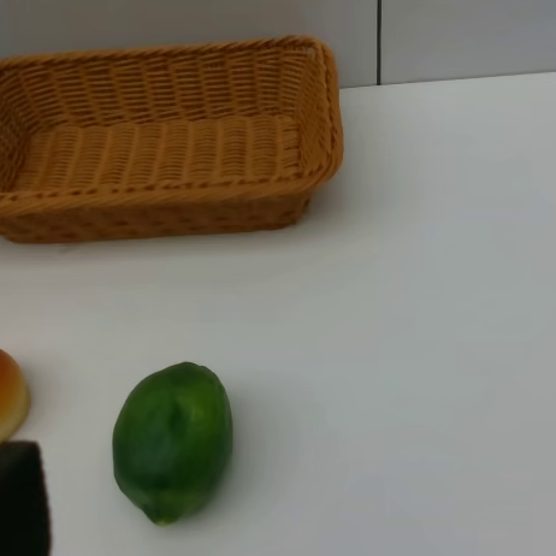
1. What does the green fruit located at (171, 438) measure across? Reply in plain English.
Looks like 64 millimetres.
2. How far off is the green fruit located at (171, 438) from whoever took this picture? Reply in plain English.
About 373 millimetres from the camera.
